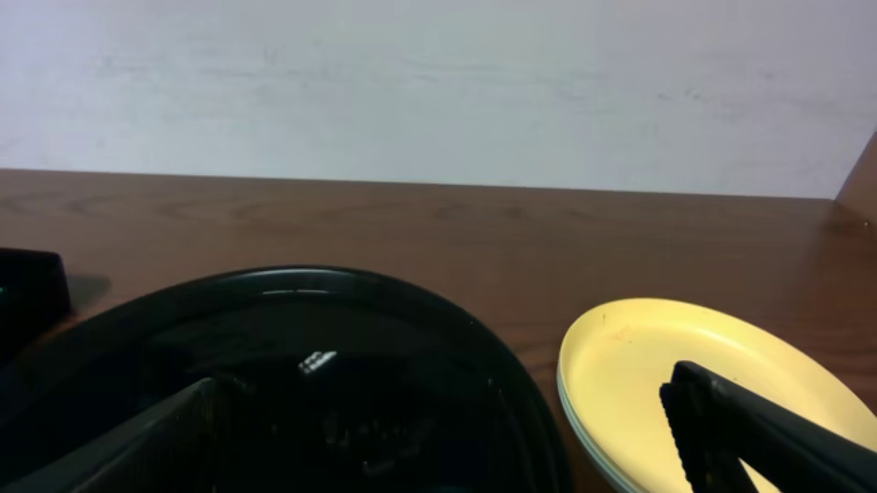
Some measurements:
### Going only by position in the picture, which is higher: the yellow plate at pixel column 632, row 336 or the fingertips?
The yellow plate at pixel column 632, row 336

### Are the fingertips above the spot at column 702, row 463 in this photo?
Yes

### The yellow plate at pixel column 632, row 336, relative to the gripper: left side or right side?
Right

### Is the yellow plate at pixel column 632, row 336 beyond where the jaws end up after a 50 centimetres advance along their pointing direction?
No

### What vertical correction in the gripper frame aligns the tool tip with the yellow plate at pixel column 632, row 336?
Down 13.7 centimetres

